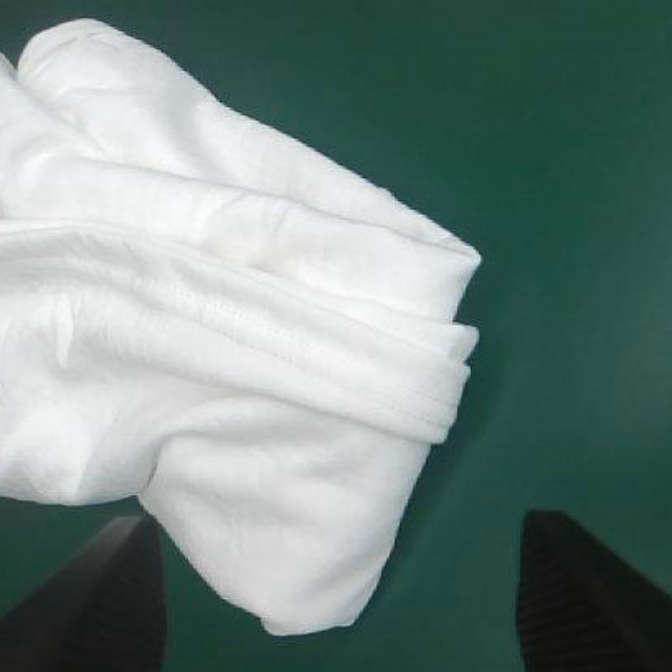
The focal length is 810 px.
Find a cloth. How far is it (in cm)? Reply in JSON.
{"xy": [175, 312], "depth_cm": 24.0}
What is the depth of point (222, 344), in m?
0.234
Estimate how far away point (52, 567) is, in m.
0.335
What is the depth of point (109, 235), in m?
0.243
